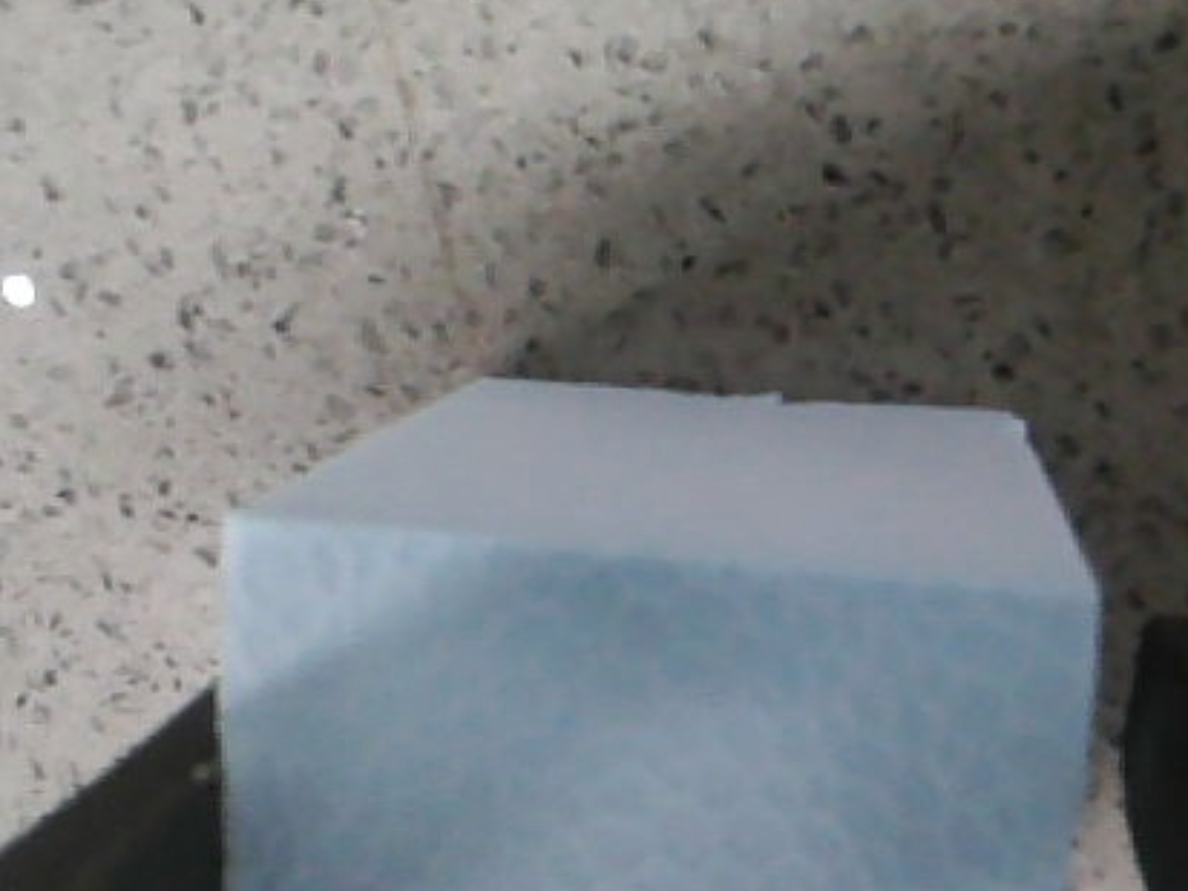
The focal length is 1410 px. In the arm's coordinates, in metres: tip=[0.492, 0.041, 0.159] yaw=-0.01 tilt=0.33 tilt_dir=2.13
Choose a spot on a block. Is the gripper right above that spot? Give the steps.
Block: at (660, 771)
Spot straight below the gripper: (741, 749)
Error right in the image ≈ -0.002 m
Error up in the image ≈ 0.006 m
Image right, in the arm's axes = (cos(yaw), sin(yaw)) = (cos(-0.01), sin(-0.01)) = (1.000, -0.010)
Image up, in the arm's axes = (-sin(yaw), cos(yaw)) = (0.010, 1.000)
Move = error right · image right + error up · image up = -0.002 · (1.000, -0.010) + 0.006 · (0.010, 1.000) = (-0.002, 0.006) m
New position = tip + move = (0.492, 0.041) + (-0.002, 0.006) = (0.490, 0.047) m
Distance to move = √((-0.002)² + 0.006²) = 0.006 m
Lined up (within 0.02 m)? 0.006 < 0.02, so yes
